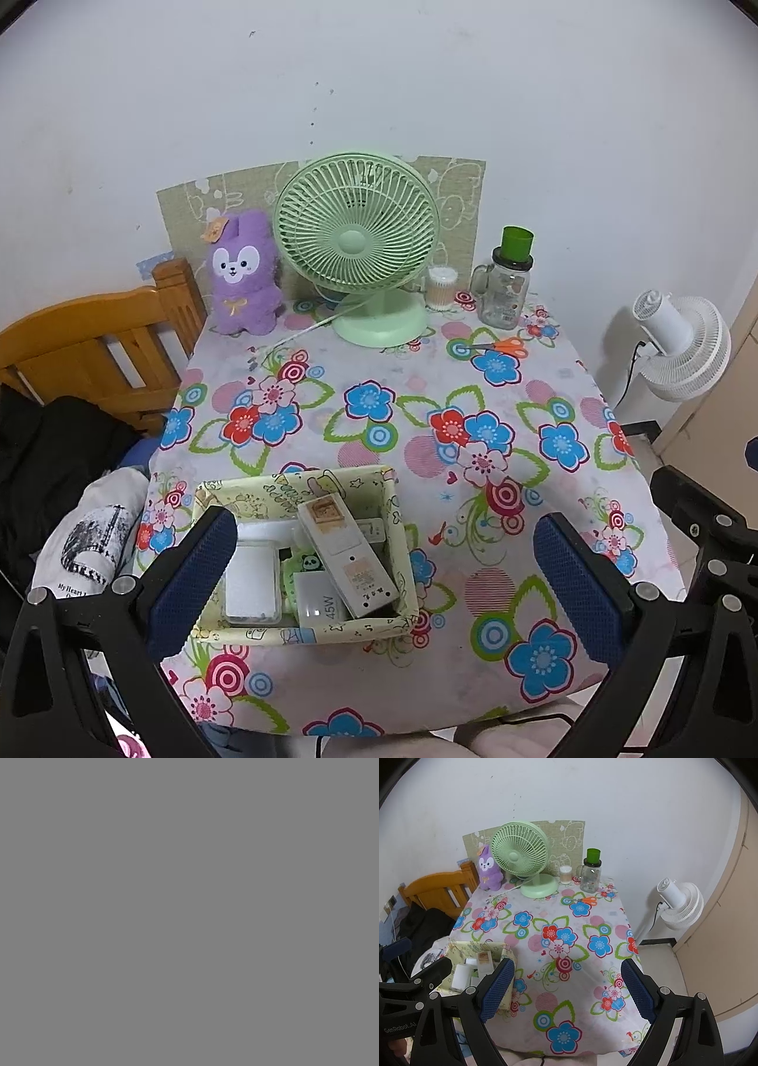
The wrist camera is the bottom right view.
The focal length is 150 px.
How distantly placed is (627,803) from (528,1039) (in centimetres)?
88.1

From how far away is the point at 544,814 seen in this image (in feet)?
1.599

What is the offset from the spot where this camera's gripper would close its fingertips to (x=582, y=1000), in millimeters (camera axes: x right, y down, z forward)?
(36, 173, 207)

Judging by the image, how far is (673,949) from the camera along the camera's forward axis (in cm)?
119.5

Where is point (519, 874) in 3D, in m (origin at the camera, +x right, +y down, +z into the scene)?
(-0.174, -0.169, 0.496)

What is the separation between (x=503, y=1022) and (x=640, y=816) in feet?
2.970

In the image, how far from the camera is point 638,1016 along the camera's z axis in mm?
294

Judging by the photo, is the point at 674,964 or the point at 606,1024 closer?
the point at 606,1024

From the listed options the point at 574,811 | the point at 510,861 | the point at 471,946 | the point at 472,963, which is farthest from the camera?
the point at 574,811

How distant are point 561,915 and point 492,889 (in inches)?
15.30

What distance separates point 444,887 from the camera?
0.687 meters

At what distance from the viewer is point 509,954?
13.84 inches

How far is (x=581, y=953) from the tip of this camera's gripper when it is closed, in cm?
31.3

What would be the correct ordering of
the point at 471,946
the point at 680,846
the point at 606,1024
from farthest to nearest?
the point at 680,846 → the point at 471,946 → the point at 606,1024

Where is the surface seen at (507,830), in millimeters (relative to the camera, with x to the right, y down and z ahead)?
(-181, -274, 357)

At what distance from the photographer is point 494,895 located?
0.615 meters

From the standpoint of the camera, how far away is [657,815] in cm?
44.5

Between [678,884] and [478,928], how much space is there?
962 millimetres

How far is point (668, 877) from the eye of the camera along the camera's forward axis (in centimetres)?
70.1

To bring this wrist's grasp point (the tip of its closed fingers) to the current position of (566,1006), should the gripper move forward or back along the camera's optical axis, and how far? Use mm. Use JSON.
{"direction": "forward", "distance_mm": 197}

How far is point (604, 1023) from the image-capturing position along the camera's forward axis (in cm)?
29.2

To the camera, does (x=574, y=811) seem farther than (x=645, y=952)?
No

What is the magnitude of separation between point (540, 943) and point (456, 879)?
65.3cm

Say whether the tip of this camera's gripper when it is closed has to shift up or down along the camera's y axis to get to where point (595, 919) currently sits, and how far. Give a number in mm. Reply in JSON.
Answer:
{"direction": "up", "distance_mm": 40}

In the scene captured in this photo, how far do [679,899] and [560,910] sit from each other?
0.597 metres

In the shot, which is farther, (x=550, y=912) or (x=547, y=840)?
(x=550, y=912)

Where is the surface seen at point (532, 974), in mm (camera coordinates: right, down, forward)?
(-98, 154, 384)
